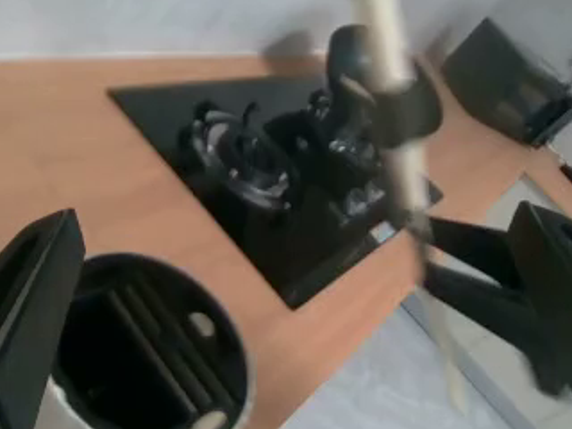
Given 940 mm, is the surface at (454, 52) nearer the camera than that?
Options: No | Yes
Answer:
No
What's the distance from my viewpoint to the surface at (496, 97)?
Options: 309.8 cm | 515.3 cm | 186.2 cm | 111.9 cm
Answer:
186.2 cm
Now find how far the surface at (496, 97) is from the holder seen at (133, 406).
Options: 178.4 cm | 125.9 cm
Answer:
178.4 cm
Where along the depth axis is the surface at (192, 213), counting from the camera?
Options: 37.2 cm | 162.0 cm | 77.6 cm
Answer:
77.6 cm
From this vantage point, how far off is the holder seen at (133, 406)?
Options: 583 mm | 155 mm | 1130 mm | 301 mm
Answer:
301 mm
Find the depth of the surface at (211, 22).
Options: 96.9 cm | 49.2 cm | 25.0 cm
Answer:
96.9 cm
